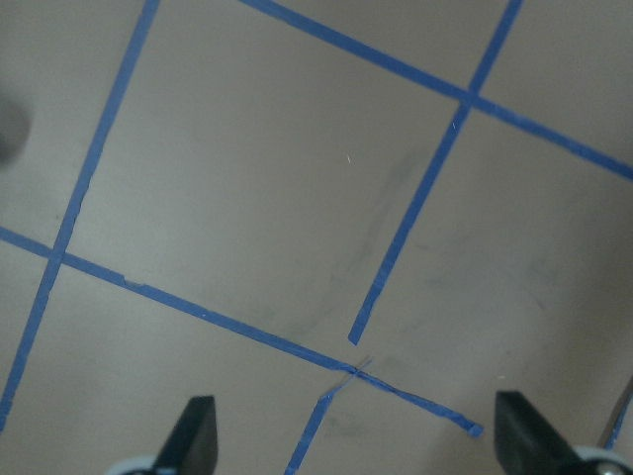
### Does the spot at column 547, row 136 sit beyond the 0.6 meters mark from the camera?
no

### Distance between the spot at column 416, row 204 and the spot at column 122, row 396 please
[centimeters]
29.1 centimeters

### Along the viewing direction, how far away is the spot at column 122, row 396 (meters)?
0.385 meters

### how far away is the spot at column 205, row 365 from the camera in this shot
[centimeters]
38.2 centimeters

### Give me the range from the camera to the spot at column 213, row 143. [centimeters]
35.2 centimeters

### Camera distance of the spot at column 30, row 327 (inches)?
14.8 inches

